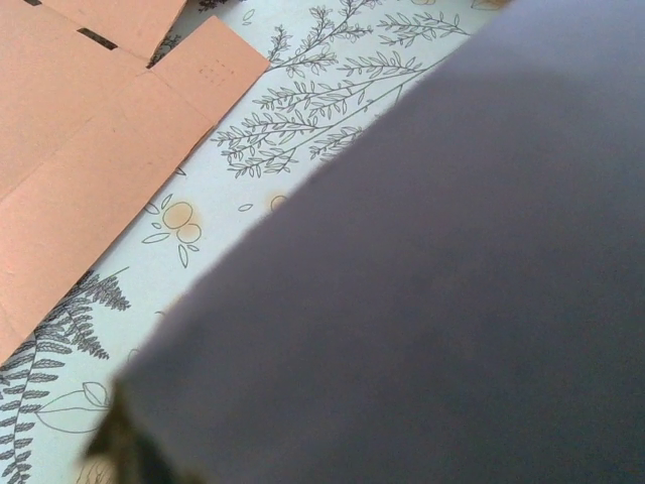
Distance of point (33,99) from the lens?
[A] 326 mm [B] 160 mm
[B]
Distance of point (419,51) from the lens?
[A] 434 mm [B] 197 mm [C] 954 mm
[B]
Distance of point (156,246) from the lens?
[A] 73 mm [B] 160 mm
[B]
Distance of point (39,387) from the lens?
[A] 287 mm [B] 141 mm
[B]
